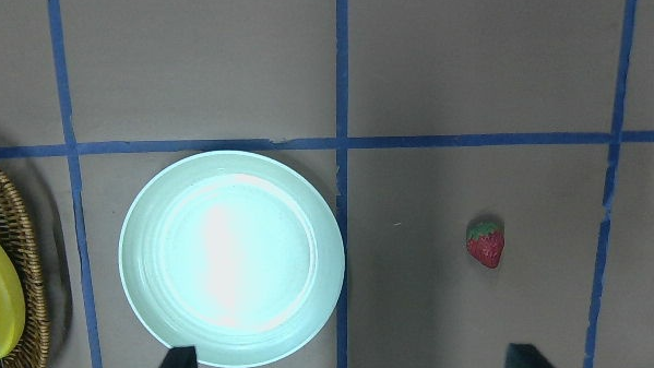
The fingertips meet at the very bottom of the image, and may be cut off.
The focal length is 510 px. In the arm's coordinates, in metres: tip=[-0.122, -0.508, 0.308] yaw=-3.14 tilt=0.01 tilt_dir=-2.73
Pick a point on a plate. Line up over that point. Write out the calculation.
Plate: pixel (230, 248)
Where the gripper would land: (330, 214)
Offset right in the picture ≈ -0.090 m
Offset up in the picture ≈ -0.033 m
Picture right, in the arm's axes = (cos(yaw), sin(yaw)) = (cos(-3.14), sin(-3.14)) = (-1.000, -0.002)
Picture up, in the arm's axes = (-sin(yaw), cos(yaw)) = (0.002, -1.000)
Move = offset right × picture right + offset up × picture up = -0.090 × (-1.000, -0.002) + (-0.033) × (0.002, -1.000) = (0.090, 0.033) m
New position = tip + move = (-0.122, -0.508) + (0.090, 0.033) = (-0.032, -0.475) m
Distance to move = √(0.090² + 0.033²) = 0.096 m
Already lined up (within 0.02 m)? 0.096 ≥ 0.02, so no
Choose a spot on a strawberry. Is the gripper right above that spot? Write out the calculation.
Strawberry: pixel (485, 237)
Where the gripper would land: (330, 214)
Offset right in the picture ≈ 0.133 m
Offset up in the picture ≈ -0.021 m
Picture right, in the arm's axes = (cos(yaw), sin(yaw)) = (cos(-3.14), sin(-3.14)) = (-1.000, -0.002)
Picture up, in the arm's axes = (-sin(yaw), cos(yaw)) = (0.002, -1.000)
Move = offset right × picture right + offset up × picture up = 0.133 × (-1.000, -0.002) + (-0.021) × (0.002, -1.000) = (-0.133, 0.021) m
New position = tip + move = (-0.122, -0.508) + (-0.133, 0.021) = (-0.255, -0.487) m
Distance to move = √((-0.133)² + 0.021²) = 0.135 m
Lined up (within 0.02 m)? 0.135 ≥ 0.02, so no
